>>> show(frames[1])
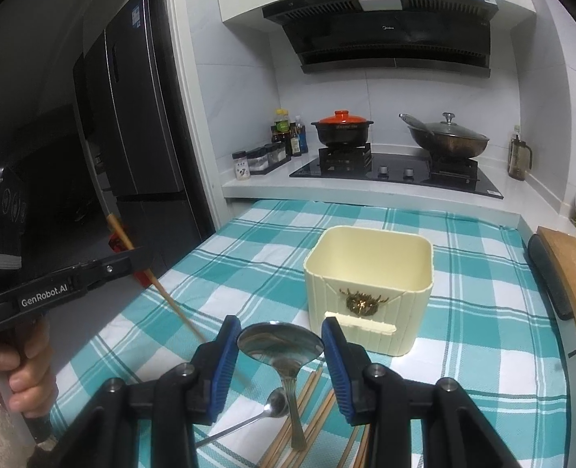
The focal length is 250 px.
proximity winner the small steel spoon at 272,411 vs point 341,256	small steel spoon at 272,411
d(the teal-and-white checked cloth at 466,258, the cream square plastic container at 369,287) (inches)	14
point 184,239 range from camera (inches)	45
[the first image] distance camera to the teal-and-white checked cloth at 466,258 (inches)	17
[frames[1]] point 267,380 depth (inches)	12
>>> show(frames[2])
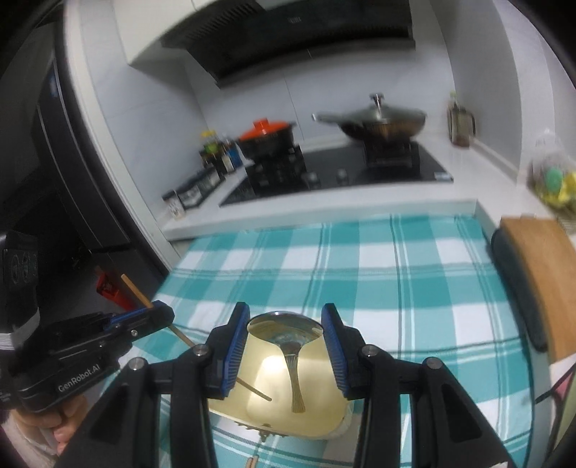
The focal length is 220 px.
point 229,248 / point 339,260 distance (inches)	13
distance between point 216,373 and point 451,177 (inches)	26
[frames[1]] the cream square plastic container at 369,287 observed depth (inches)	10
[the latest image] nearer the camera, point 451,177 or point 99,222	point 451,177
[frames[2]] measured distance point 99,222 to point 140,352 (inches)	31
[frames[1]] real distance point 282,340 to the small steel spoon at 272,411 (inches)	9
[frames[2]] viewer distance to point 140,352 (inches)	16
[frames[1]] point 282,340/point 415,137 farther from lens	point 415,137
